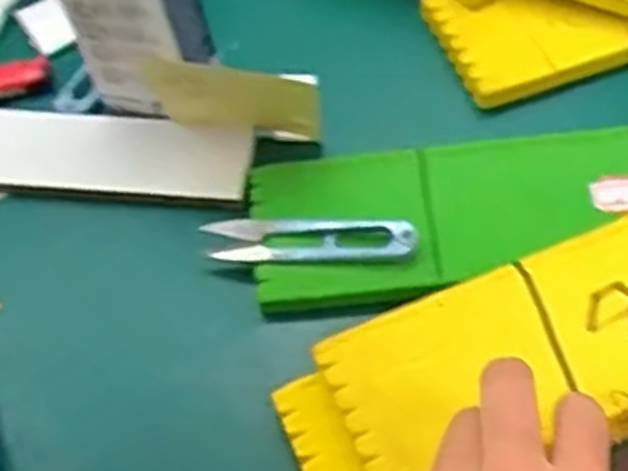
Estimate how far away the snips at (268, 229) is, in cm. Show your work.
Edge pixels: (204, 232), (417, 232)
Real size ≈ 10.0 cm
Apparent size = 417 - 204 = 213 px
Focal length ≈ 950 px
Depth = focal length * real size / apparent size = 950 * 10.0 / 213 = 44.6 cm
